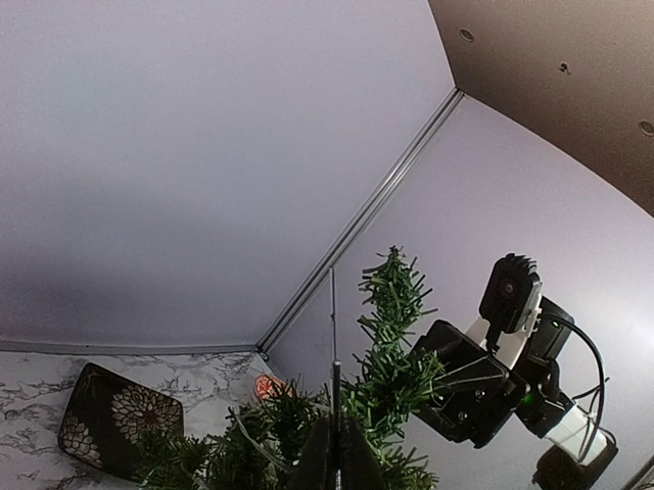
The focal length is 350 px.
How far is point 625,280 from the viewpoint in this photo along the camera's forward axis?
1.969 feet

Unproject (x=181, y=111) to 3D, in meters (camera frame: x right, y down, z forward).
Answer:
(-0.216, -0.198, 0.429)

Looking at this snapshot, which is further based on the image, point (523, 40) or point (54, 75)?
point (523, 40)

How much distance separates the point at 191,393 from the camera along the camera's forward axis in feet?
2.02

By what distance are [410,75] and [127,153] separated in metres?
0.62

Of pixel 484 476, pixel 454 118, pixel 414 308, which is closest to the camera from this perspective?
pixel 414 308

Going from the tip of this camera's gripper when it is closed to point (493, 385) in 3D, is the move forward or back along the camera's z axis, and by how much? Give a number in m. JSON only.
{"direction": "forward", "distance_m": 0.117}

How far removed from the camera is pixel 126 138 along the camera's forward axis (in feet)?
1.29

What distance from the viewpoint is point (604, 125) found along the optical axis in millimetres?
1580

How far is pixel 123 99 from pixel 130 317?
1.343 ft

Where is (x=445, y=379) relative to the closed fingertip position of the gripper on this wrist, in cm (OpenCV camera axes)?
(7.0, 2.8, 10.8)

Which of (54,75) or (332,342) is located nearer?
(54,75)

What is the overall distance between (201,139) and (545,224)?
754 mm

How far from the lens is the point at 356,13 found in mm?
506

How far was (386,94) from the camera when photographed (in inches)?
27.62

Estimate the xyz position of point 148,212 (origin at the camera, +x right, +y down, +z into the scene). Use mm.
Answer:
(-291, -61, 489)

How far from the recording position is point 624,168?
1.71 metres

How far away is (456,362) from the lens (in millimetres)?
242

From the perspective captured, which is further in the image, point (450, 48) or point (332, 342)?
point (450, 48)

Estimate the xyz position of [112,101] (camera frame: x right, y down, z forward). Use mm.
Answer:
(-281, -192, 349)

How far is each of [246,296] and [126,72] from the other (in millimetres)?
580

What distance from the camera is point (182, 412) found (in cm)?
52.2

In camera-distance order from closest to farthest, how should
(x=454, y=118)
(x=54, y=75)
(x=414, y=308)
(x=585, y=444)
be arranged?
(x=414, y=308) < (x=54, y=75) < (x=585, y=444) < (x=454, y=118)

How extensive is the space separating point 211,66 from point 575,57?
1934mm

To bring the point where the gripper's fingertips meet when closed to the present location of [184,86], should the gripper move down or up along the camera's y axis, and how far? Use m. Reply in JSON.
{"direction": "up", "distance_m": 0.281}

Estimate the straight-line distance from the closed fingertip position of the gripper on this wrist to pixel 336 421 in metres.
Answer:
0.006

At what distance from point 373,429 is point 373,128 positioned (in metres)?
0.69
